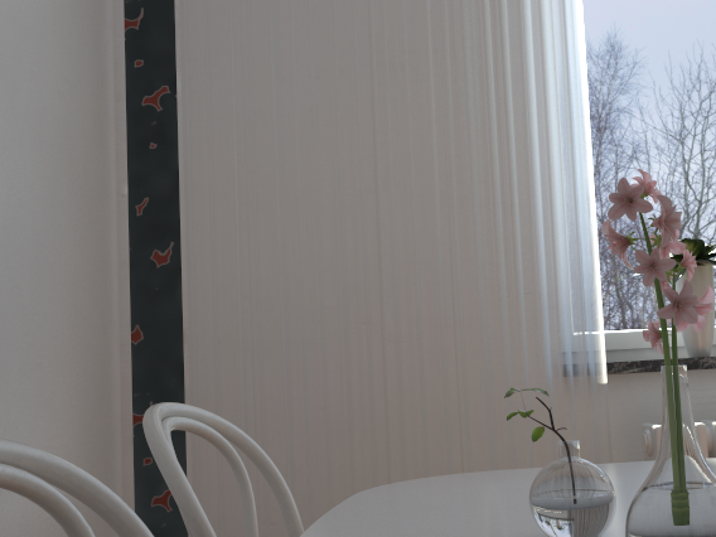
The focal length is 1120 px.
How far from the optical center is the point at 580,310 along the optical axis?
2772 millimetres

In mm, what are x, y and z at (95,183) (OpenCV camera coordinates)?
(-601, -196, 2634)

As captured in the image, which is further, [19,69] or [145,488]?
[145,488]

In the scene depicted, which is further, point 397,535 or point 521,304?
point 521,304

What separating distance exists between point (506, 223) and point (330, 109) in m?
0.52

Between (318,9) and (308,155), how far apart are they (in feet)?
1.22

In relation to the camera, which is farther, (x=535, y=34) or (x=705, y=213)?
(x=705, y=213)

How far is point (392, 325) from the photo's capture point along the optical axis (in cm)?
279

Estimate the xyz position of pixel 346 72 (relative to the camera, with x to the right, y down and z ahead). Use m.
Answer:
(-0.03, -0.49, 2.81)

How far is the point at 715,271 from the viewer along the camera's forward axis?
3.11 meters

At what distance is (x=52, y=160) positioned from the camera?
2.27 m

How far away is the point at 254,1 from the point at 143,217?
0.61 meters

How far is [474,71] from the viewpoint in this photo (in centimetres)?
282

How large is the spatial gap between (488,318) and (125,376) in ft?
2.98

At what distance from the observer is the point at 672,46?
3.17m

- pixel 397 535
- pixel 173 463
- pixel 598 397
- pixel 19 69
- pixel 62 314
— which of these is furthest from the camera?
pixel 598 397

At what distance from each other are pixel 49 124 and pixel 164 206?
25.6 inches

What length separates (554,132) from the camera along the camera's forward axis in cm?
283

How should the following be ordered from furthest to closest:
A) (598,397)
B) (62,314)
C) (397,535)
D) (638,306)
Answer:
(638,306), (598,397), (62,314), (397,535)

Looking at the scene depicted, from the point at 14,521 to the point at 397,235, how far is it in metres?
1.19

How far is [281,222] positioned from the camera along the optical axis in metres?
2.79

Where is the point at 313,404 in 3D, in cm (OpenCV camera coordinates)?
(-11, 33, 274)

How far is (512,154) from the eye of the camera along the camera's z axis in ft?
9.23
